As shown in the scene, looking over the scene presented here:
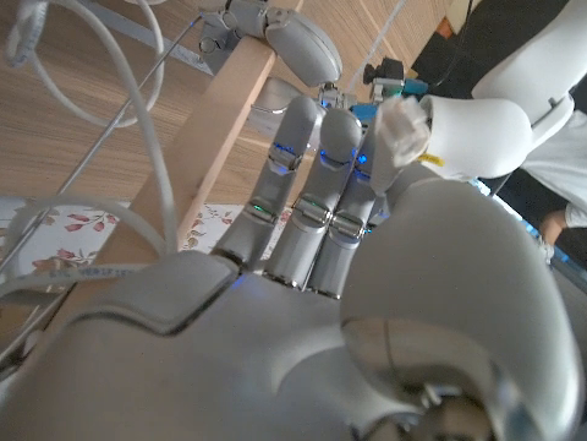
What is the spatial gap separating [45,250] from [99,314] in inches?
18.77

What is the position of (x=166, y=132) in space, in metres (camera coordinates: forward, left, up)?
(0.525, 0.215, 0.141)

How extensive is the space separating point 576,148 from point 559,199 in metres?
0.576

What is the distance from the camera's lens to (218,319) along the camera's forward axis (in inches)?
2.58

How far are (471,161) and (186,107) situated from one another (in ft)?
1.518

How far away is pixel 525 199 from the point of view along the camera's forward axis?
150.8 centimetres

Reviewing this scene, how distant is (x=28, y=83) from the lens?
0.389m

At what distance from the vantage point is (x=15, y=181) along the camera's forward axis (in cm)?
44.9

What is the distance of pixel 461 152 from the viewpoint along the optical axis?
242mm

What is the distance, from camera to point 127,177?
0.537m

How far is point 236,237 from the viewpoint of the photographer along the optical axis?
10.5 centimetres

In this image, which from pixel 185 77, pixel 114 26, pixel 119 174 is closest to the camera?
pixel 114 26

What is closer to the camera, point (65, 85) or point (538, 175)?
point (65, 85)

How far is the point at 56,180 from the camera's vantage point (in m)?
0.478

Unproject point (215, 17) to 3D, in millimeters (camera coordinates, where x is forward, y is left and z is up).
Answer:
(252, 63, 160)

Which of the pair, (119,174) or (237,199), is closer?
(119,174)

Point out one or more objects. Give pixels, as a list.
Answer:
- stick [226, 136]

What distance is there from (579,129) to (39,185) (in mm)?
1654
